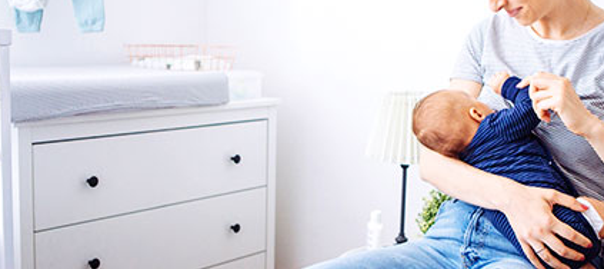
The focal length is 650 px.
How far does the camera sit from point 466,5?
1867 mm

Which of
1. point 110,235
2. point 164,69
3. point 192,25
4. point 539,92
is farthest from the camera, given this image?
point 192,25

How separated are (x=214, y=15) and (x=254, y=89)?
25.6 inches

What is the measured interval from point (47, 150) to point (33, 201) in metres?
0.13

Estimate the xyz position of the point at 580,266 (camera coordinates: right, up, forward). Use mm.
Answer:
(459, -219, 1046)

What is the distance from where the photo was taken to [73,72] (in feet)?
6.92

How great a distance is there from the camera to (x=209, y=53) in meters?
2.72

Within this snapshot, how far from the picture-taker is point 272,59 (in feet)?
8.20

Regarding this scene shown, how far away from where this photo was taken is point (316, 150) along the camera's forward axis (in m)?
2.37

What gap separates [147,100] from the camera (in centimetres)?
183

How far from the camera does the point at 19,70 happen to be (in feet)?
6.87

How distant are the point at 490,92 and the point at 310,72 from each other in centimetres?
114

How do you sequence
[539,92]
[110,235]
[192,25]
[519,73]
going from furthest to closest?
1. [192,25]
2. [110,235]
3. [519,73]
4. [539,92]

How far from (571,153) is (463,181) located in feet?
0.68

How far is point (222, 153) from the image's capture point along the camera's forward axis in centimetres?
206

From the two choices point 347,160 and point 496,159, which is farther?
point 347,160

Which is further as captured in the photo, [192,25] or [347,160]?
[192,25]

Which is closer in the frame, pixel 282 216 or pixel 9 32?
pixel 9 32

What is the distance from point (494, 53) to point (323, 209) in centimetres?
120

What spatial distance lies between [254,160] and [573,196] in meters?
1.22

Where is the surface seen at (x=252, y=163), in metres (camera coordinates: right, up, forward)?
(-0.16, -0.09, 2.15)

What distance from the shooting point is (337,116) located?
2.28 meters

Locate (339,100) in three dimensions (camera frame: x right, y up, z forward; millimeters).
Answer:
(130, 117, 2266)
